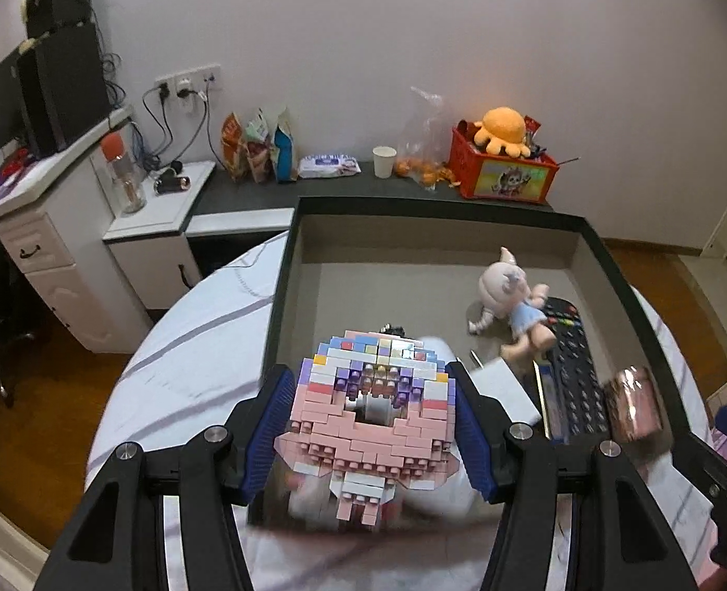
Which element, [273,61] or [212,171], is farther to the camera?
[212,171]

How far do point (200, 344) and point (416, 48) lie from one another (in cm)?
100.3

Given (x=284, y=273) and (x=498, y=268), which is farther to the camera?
(x=498, y=268)

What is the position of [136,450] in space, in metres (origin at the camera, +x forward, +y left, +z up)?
(0.063, 0.060, -0.042)

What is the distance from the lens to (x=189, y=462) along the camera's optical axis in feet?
0.205

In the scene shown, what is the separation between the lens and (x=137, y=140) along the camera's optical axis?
841 mm

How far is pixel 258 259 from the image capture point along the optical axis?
284 millimetres

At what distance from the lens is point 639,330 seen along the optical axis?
7.50 inches

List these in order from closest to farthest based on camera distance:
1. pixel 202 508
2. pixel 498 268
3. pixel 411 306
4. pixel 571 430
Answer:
pixel 202 508 → pixel 571 430 → pixel 498 268 → pixel 411 306

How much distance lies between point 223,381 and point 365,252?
158mm

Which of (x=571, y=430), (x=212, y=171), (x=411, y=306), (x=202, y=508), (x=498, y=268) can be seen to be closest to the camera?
(x=202, y=508)

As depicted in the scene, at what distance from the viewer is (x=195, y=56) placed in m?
0.698

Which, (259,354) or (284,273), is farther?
(259,354)

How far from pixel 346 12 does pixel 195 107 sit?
0.570 metres

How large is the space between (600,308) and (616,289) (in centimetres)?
2.7

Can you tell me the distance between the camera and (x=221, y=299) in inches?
9.88

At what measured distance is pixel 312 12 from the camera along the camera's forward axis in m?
0.658

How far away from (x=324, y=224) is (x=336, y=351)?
0.591 ft

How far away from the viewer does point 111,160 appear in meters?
0.639

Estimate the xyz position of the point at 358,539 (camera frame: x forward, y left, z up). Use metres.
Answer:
(0.144, 0.003, -0.139)

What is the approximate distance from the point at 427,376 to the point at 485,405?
0.021 m

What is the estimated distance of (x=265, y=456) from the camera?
0.081 metres

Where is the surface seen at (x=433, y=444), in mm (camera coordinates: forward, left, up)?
(86, -21, -44)
